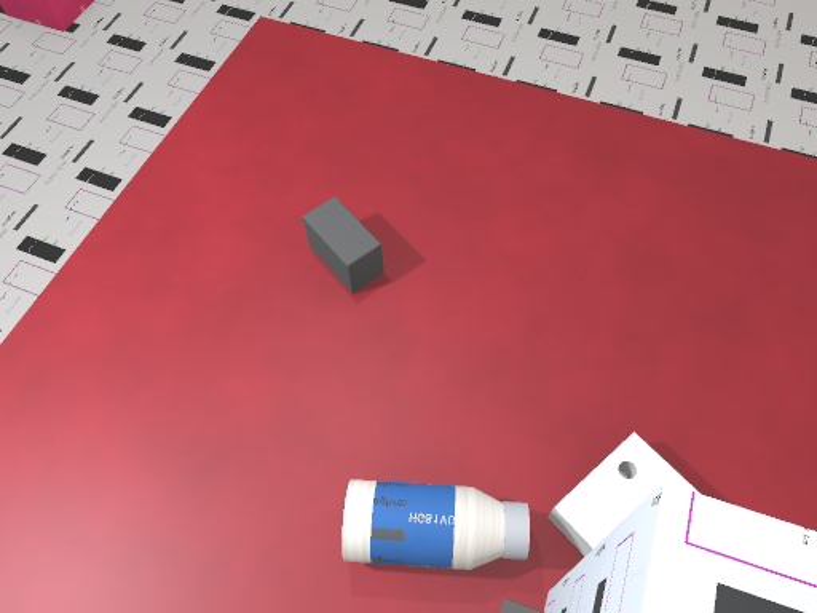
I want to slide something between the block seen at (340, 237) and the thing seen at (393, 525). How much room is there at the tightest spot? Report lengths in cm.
14
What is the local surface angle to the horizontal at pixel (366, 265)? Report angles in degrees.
89
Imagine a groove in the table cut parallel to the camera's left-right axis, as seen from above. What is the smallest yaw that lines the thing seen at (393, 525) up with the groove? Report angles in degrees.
4
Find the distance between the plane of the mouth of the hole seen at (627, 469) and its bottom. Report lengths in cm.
2
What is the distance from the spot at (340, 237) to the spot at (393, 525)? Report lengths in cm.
20
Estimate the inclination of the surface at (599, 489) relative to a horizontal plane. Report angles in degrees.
0
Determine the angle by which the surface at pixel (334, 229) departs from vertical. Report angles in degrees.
90
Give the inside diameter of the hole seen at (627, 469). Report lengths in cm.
1
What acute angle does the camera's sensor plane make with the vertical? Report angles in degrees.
59
